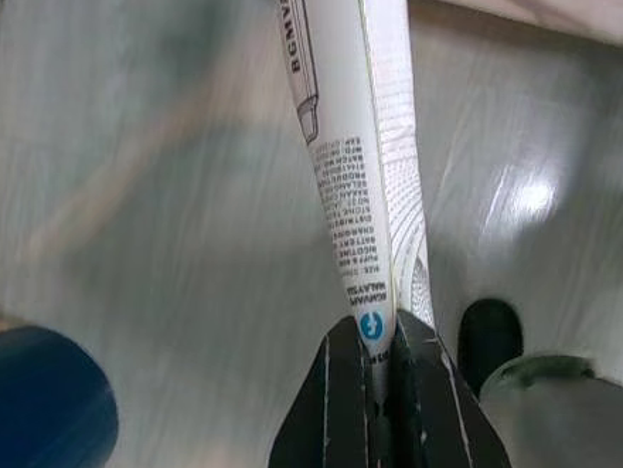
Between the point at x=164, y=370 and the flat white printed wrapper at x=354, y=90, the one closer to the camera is the flat white printed wrapper at x=354, y=90.
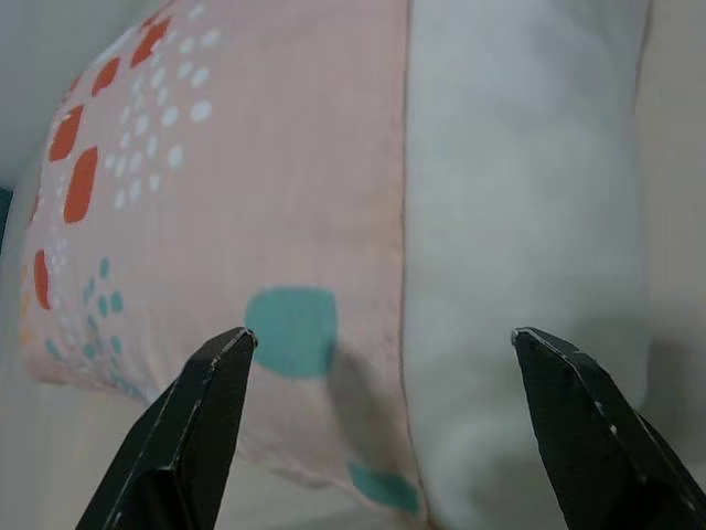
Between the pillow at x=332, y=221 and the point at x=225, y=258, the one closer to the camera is the pillow at x=332, y=221.
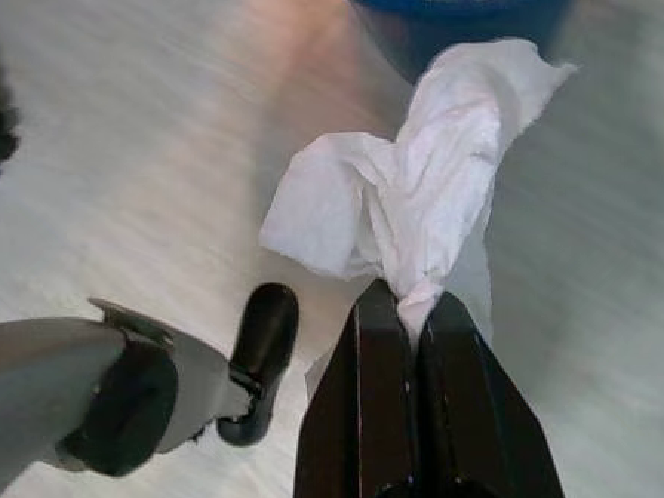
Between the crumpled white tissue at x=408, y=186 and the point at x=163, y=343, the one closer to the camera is the crumpled white tissue at x=408, y=186.
